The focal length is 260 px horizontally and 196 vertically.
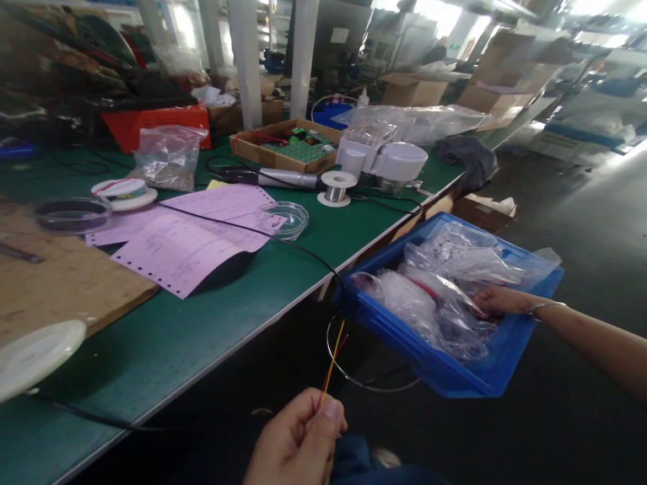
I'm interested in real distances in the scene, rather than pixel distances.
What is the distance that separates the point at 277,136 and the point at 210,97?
0.692 ft

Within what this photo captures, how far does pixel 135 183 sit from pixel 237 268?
22.3 cm

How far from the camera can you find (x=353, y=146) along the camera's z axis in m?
0.41

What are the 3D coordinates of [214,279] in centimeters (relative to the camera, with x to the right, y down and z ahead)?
(-12.6, 5.6, 31.8)

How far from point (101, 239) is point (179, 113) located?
0.33 meters

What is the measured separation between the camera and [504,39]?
0.89 meters

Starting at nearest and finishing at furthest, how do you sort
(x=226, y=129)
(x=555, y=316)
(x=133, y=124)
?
(x=555, y=316), (x=133, y=124), (x=226, y=129)

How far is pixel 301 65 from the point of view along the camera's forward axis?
51.7 cm

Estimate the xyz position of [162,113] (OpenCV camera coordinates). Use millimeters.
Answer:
(-288, -304, 442)

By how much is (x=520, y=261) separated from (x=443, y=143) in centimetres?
41.5

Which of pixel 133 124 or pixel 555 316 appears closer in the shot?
pixel 555 316

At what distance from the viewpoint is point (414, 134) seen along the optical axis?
634 mm

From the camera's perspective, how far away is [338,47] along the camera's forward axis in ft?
2.83

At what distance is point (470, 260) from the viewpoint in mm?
562

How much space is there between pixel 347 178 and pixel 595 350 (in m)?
0.43

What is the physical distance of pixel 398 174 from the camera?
437 millimetres

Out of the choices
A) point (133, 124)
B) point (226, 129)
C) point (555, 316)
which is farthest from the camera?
point (226, 129)

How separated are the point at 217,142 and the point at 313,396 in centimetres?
62.1

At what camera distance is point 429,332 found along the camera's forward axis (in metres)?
0.42

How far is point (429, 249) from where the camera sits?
0.60 metres

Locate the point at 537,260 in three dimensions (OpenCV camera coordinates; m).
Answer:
(0.473, 0.050, 0.579)

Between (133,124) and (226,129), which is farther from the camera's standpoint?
(226,129)

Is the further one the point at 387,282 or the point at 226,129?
the point at 226,129
